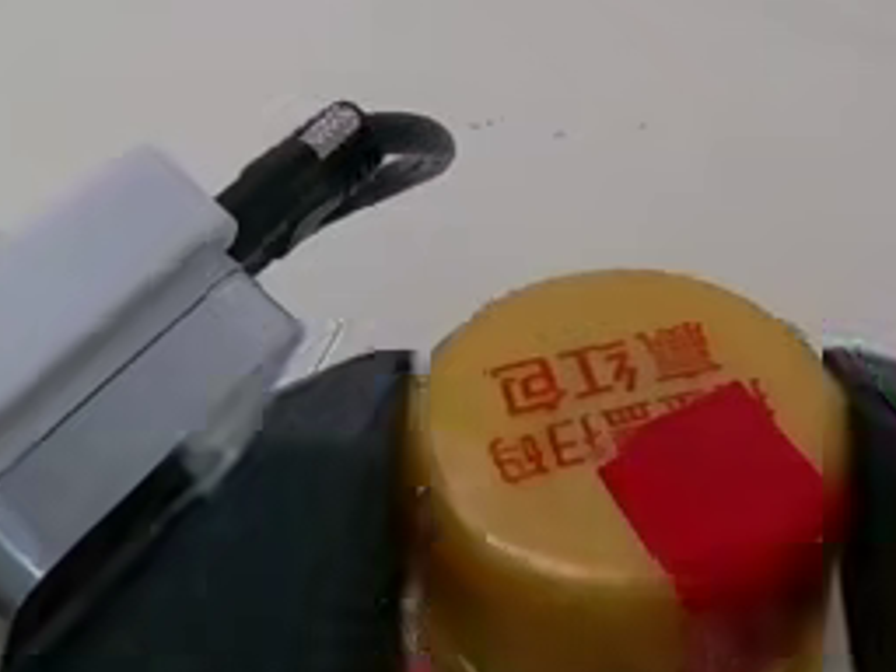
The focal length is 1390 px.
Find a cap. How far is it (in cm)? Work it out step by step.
Location: (631, 435)
Endpoints: (428, 537), (824, 537)
Apparent size = 824 - 428 = 396 px
Real size ≈ 2.3 cm
Depth = focal length × real size / apparent size = 1390 × 2.3 / 396 = 8.1 cm
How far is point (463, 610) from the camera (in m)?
0.09
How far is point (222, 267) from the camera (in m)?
0.14
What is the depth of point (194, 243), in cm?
14.0
